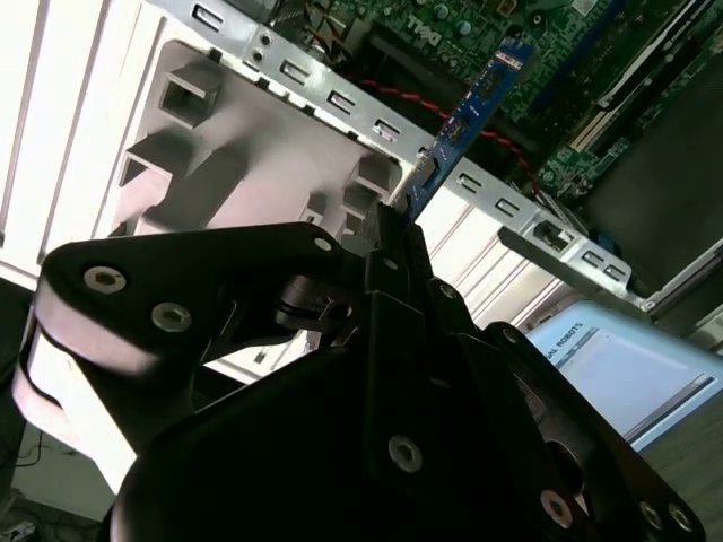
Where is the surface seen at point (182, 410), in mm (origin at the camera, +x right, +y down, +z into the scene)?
(-29, 24, 73)

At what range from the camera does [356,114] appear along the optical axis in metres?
0.19

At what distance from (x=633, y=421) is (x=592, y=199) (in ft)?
0.96

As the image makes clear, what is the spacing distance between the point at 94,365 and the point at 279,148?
1.033ft

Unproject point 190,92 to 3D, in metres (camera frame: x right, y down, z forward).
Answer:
(-0.129, -0.133, 0.338)

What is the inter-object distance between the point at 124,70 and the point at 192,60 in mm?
57

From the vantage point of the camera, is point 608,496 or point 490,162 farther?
point 490,162

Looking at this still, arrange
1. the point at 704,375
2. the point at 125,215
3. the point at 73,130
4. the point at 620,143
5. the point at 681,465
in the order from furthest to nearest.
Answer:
the point at 681,465, the point at 704,375, the point at 125,215, the point at 73,130, the point at 620,143

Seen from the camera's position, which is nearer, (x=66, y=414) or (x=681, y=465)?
(x=66, y=414)

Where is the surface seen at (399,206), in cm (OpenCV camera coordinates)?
(1.4, -2.2, 16.4)

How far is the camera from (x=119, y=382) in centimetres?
7.2

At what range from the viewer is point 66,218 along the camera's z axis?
0.41 metres

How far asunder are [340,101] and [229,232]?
0.10 meters

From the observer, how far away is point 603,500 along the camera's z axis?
0.294 feet

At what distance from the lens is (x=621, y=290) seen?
0.23 meters

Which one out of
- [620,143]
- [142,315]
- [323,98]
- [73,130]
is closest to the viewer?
[142,315]

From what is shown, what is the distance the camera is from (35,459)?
181.5 cm

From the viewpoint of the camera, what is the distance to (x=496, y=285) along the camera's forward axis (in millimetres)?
431

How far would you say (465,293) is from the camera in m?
0.44

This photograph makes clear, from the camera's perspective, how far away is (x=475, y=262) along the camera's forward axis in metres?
0.42

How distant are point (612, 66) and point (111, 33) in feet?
1.13

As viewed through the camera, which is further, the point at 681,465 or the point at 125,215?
the point at 681,465

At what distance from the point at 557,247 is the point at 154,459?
0.666 feet
